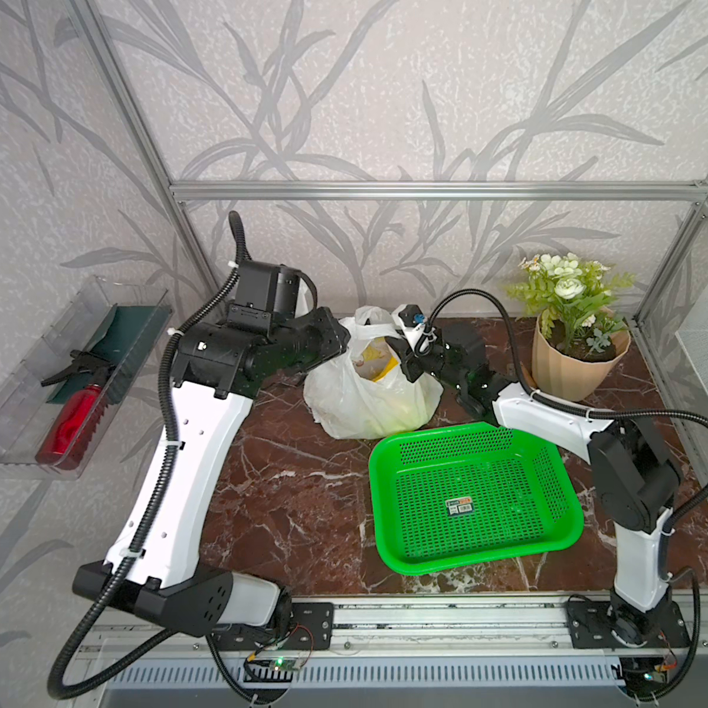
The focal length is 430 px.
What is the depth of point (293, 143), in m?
0.900
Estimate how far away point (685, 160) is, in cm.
92.9
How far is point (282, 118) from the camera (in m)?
0.860
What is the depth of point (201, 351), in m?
0.424
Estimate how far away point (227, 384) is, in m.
0.411
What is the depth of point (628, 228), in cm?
106.5
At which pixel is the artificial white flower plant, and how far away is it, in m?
(570, 295), 0.857 m
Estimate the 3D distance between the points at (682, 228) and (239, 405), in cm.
107.8
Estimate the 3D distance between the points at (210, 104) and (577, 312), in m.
0.838
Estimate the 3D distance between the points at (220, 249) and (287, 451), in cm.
53.6
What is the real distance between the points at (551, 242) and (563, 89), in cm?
34.8
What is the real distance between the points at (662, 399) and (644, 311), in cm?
28.5
